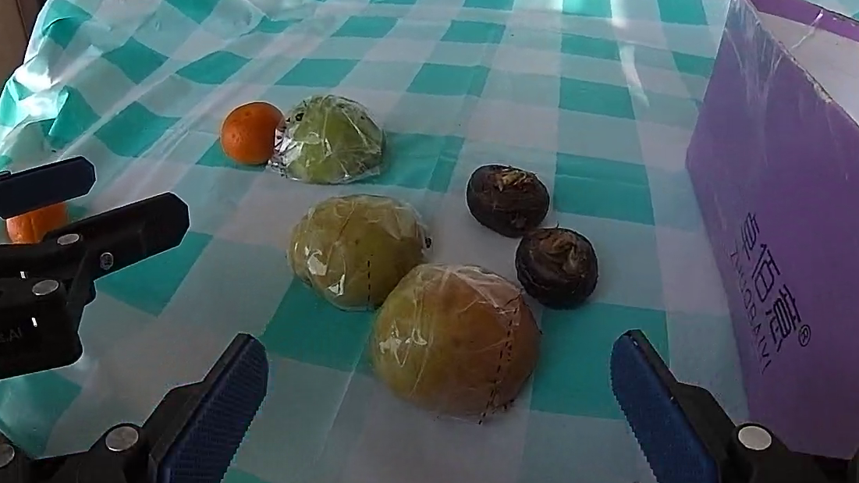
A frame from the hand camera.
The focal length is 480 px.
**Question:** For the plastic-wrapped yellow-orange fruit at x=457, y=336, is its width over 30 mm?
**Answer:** yes

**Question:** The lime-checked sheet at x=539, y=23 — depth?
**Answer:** 473 mm

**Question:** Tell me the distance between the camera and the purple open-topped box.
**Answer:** 117 mm

